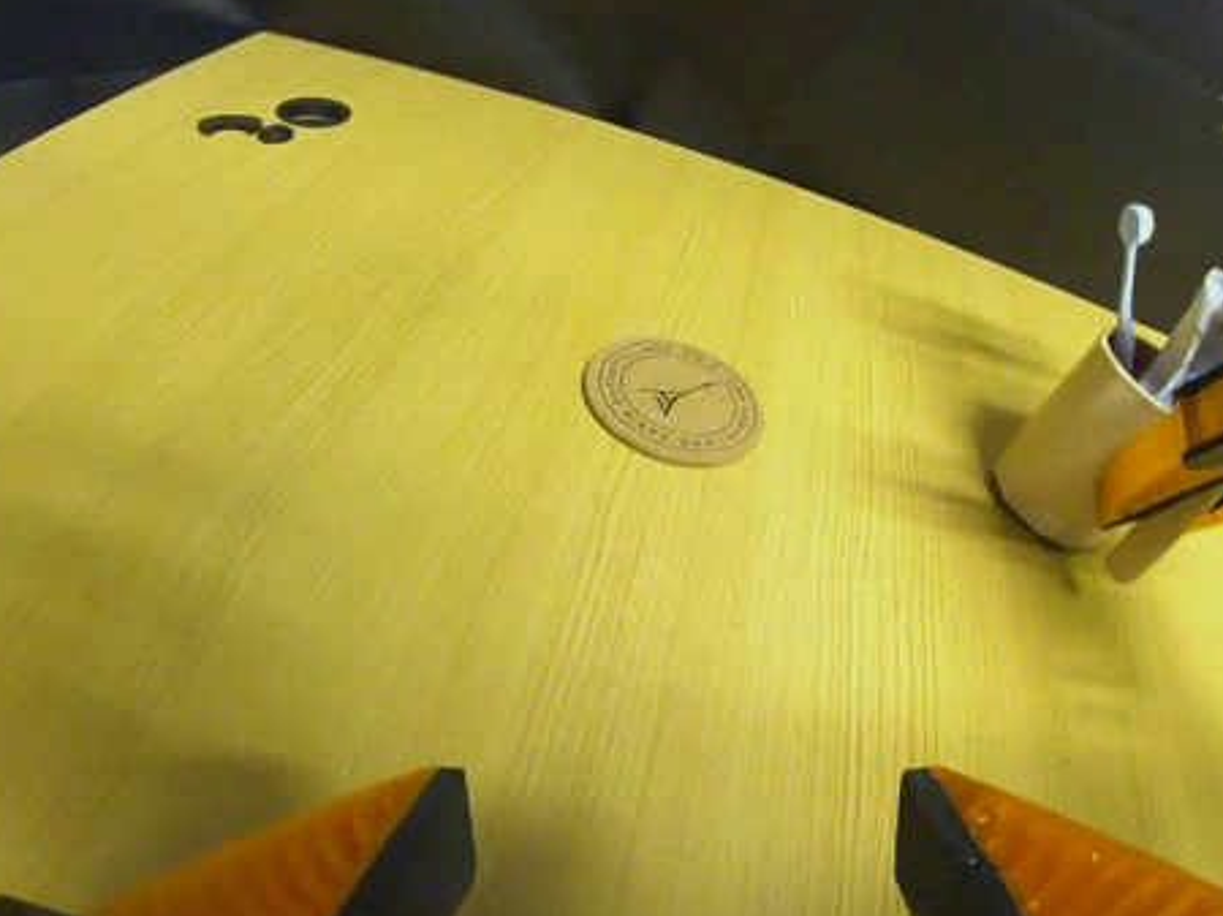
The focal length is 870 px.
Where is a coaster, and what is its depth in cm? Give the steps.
Pixel: (672, 400)
Edges: (593, 362), (753, 442)
Apparent span = √((753 − 593)² + (442 − 362)²) = 179 px
True span ≈ 9.0 cm
Depth = focal length × true span / apparent span = 870 × 9.0 / 179 = 43.7 cm
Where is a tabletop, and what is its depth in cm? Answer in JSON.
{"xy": [267, 604], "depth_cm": 26.3}
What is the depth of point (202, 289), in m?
0.37
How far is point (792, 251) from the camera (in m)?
0.59
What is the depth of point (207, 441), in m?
0.30
